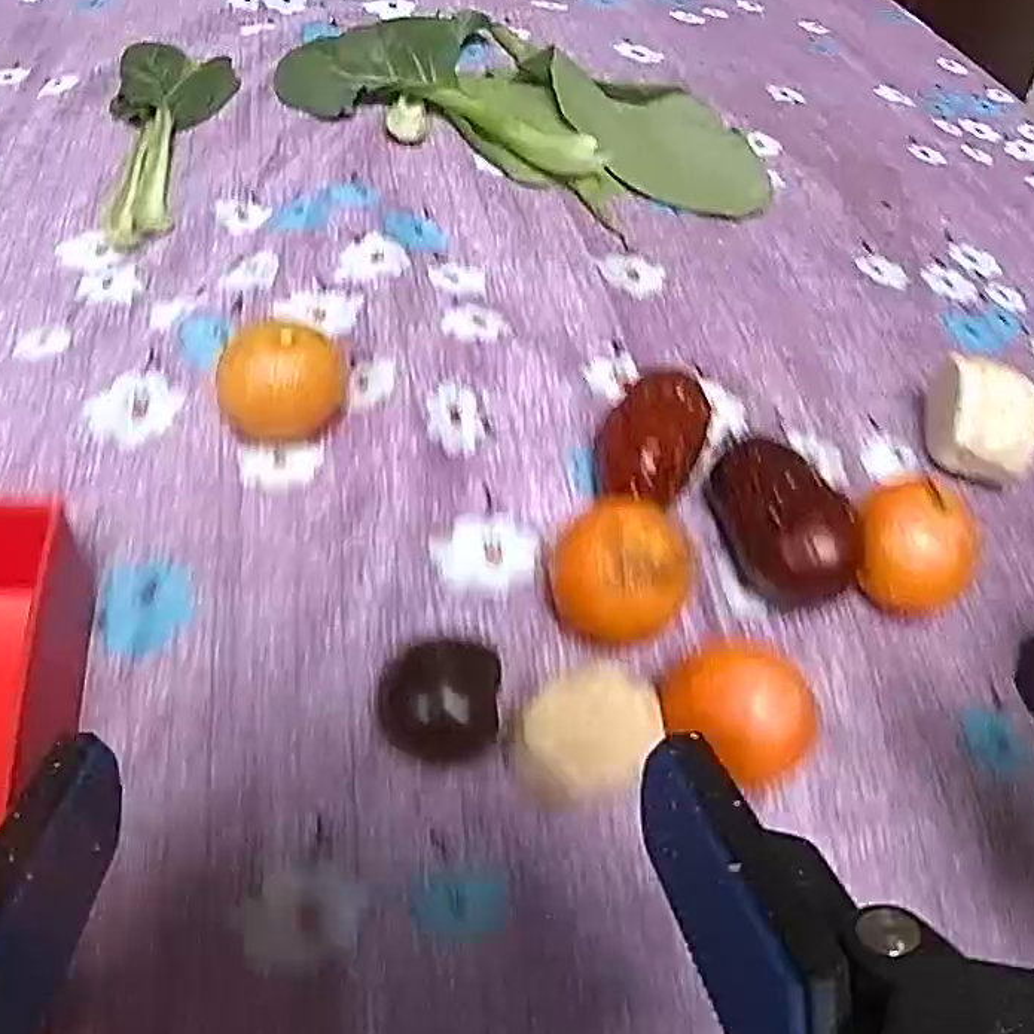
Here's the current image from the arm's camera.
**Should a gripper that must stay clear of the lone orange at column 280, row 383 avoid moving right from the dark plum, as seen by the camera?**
no

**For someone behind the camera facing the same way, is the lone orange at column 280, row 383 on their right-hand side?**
no

